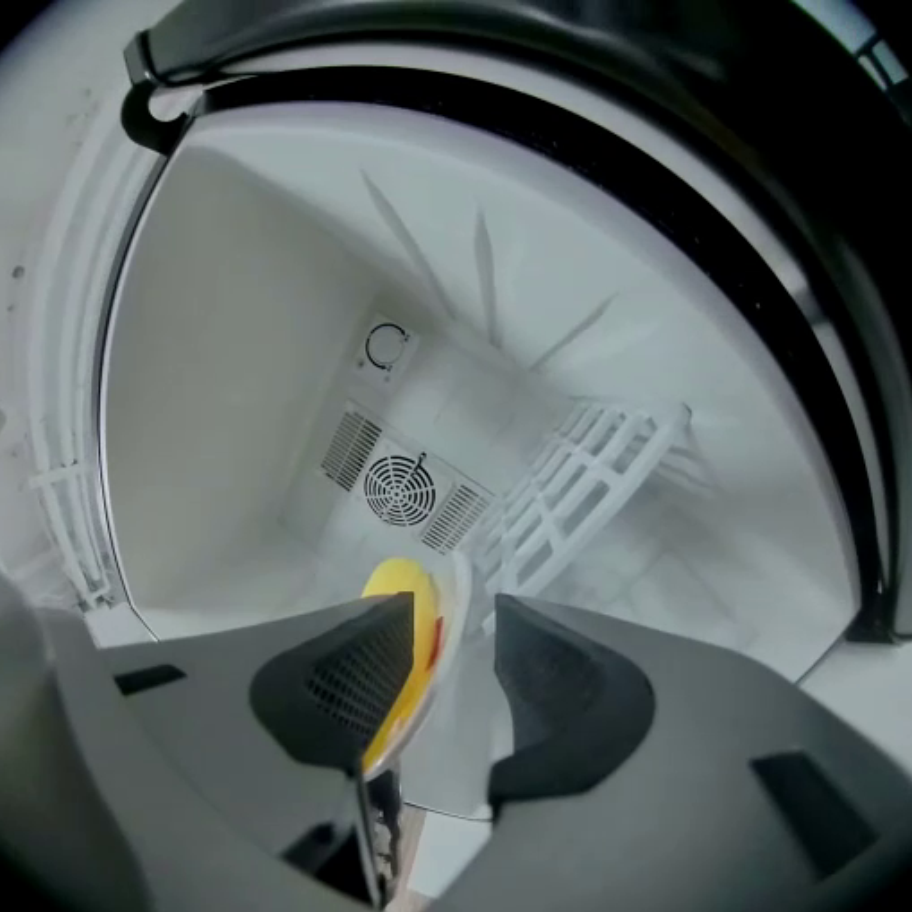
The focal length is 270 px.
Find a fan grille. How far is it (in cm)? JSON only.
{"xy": [407, 482], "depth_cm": 28.6}
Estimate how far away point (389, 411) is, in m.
0.27
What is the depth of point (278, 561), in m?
0.31
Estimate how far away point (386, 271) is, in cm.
17.0
